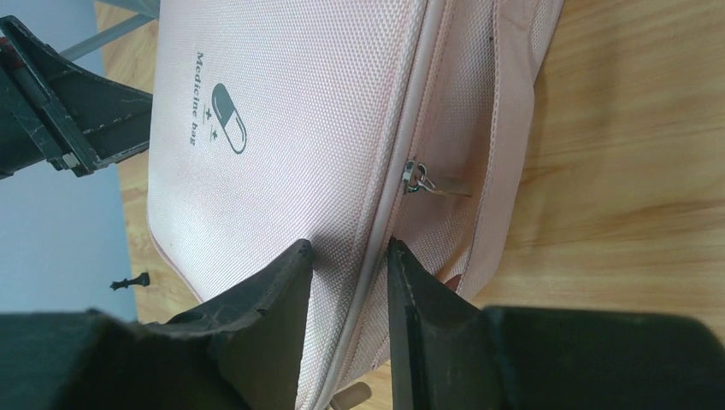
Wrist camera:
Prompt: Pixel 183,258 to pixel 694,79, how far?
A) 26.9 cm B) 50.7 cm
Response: A

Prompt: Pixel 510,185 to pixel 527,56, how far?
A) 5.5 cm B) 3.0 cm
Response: A

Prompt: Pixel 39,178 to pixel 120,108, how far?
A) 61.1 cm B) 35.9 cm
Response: A

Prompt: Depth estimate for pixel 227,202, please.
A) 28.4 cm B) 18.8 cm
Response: B

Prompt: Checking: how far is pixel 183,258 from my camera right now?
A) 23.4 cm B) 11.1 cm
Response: A

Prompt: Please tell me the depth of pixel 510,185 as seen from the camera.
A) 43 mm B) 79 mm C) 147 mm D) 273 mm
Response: C

